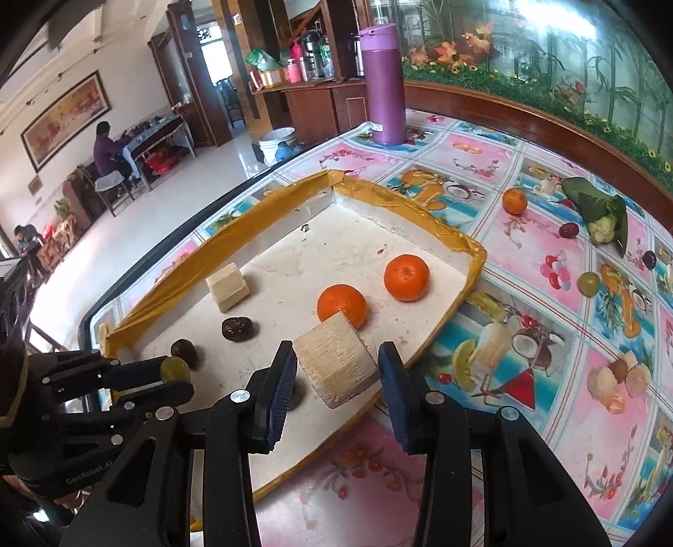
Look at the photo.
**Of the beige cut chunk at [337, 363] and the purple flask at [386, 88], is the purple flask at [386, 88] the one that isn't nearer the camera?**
yes

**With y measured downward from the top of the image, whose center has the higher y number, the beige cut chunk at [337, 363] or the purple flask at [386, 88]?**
the beige cut chunk

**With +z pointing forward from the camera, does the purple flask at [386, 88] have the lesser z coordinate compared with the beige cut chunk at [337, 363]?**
no

